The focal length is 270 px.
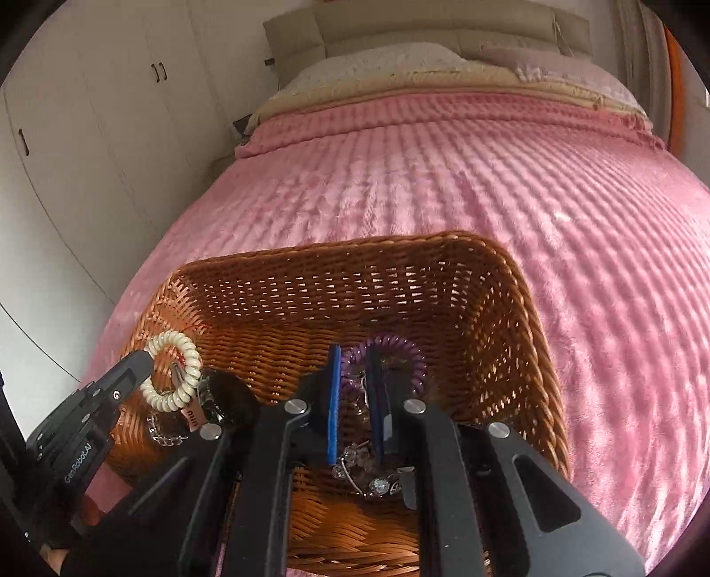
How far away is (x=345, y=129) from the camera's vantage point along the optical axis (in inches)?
24.86

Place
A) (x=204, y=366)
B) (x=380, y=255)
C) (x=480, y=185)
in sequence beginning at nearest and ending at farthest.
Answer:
(x=380, y=255)
(x=204, y=366)
(x=480, y=185)

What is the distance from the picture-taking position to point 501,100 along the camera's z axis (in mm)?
620

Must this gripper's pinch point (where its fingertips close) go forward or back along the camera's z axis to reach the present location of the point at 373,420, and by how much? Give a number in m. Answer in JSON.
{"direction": "back", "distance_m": 0.050}

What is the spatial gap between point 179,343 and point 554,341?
0.260m

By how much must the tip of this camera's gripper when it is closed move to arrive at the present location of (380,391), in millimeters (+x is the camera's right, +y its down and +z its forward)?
(8, -1, -40)

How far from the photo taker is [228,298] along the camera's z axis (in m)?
0.223

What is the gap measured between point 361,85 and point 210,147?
1.114 metres

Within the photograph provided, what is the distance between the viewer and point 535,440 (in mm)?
83

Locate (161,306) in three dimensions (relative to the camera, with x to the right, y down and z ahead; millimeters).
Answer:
(-174, 16, 203)

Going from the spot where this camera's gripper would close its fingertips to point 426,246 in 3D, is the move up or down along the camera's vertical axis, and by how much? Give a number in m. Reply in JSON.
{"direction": "up", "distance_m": 0.064}

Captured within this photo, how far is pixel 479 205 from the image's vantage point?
0.954ft

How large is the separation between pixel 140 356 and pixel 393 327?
0.583 ft

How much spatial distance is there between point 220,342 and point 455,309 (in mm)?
197

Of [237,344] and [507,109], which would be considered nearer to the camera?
[237,344]

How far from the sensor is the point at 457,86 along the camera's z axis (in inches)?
25.92

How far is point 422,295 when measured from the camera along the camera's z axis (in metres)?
0.189

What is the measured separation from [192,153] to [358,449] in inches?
64.71

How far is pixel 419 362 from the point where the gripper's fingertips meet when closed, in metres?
0.040

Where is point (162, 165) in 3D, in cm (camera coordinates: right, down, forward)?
(-95.1, -61.3, 100.9)

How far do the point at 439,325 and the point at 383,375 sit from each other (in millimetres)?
103

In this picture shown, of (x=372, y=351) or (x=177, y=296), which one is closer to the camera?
(x=372, y=351)

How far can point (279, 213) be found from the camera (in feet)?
1.233

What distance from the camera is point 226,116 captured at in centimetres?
143.4

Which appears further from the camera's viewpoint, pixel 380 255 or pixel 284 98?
pixel 284 98

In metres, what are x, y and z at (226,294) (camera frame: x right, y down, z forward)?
(-0.112, 0.005, 0.223)

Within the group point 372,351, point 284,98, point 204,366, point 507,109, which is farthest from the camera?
point 284,98
